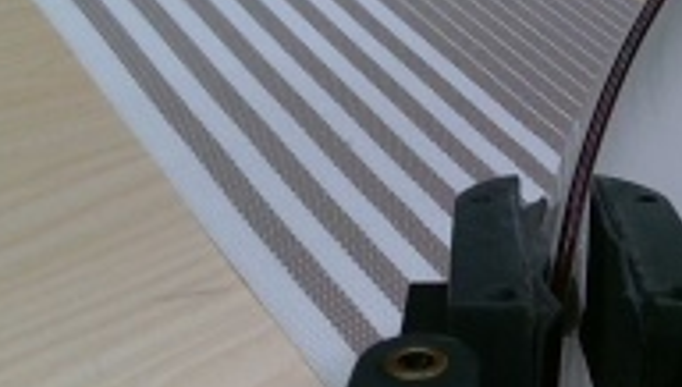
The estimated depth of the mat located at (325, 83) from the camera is 36 centimetres.
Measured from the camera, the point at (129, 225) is 29 centimetres away.
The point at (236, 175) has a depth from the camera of 31 centimetres.
